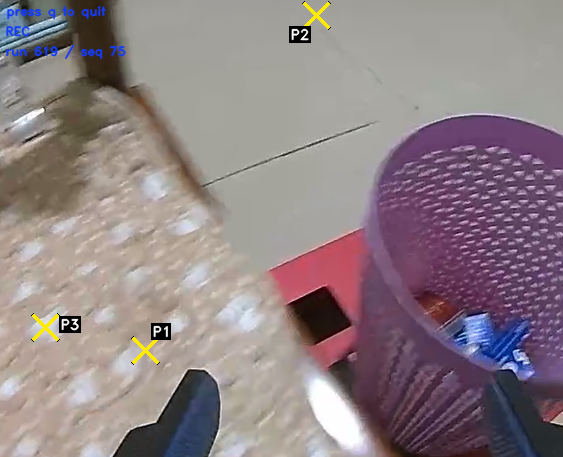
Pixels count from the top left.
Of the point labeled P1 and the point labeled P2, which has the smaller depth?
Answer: the point labeled P1
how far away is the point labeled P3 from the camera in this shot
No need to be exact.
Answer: about 22 cm
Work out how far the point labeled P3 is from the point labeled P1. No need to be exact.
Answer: about 6 cm
